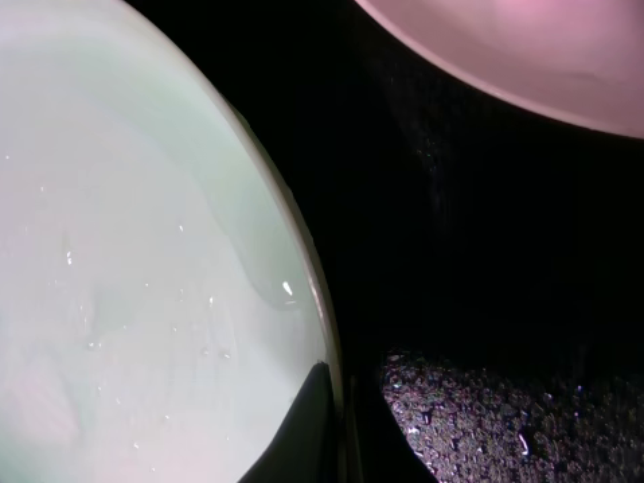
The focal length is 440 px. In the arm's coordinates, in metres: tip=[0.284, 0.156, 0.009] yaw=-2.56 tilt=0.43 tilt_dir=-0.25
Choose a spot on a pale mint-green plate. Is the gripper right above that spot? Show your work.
Pale mint-green plate: at (82, 268)
Where the gripper would land: (354, 365)
Offset right in the picture ≈ -0.086 m
Offset up in the picture ≈ 0.021 m
Picture right, in the arm's axes = (cos(yaw), sin(yaw)) = (cos(-2.56), sin(-2.56)) = (-0.836, -0.549)
Picture up, in the arm's axes = (-sin(yaw), cos(yaw)) = (0.549, -0.836)
Move = offset right · picture right + offset up · picture up = -0.086 · (-0.836, -0.549) + 0.021 · (0.549, -0.836) = (0.083, 0.030) m
Target = tip + move = (0.284, 0.156) + (0.083, 0.030) = (0.367, 0.186) m
Length of the move = √(0.083² + 0.030²) = 0.088 m
Lined up (within 0.02 m)? 0.088 ≥ 0.02, so no
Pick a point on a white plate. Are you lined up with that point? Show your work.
White plate: at (578, 66)
Where the gripper would land: (354, 365)
Offset right in the picture ≈ 0.048 m
Offset up in the picture ≈ 0.070 m
Picture right, in the arm's axes = (cos(yaw), sin(yaw)) = (cos(-2.56), sin(-2.56)) = (-0.836, -0.549)
Picture up, in the arm's axes = (-sin(yaw), cos(yaw)) = (0.549, -0.836)
Move = offset right · picture right + offset up · picture up = 0.048 · (-0.836, -0.549) + 0.070 · (0.549, -0.836) = (-0.002, -0.085) m
Target = tip + move = (0.284, 0.156) + (-0.002, -0.085) = (0.282, 0.071) m
Length of the move = √((-0.002)² + (-0.085)²) = 0.085 m
Lined up (within 0.02 m)? 0.085 ≥ 0.02, so no
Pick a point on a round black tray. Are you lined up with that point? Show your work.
Round black tray: at (512, 268)
Where the gripper would land: (354, 365)
Offset right in the picture ≈ 0.037 m
Offset up in the picture ≈ 0.027 m
Picture right, in the arm's axes = (cos(yaw), sin(yaw)) = (cos(-2.56), sin(-2.56)) = (-0.836, -0.549)
Picture up, in the arm's axes = (-sin(yaw), cos(yaw)) = (0.549, -0.836)
Move = offset right · picture right + offset up · picture up = 0.037 · (-0.836, -0.549) + 0.027 · (0.549, -0.836) = (-0.016, -0.043) m
Target = tip + move = (0.284, 0.156) + (-0.016, -0.043) = (0.268, 0.113) m
Length of the move = √((-0.016)² + (-0.043)²) = 0.046 m
Lined up (within 0.02 m)? 0.046 ≥ 0.02, so no
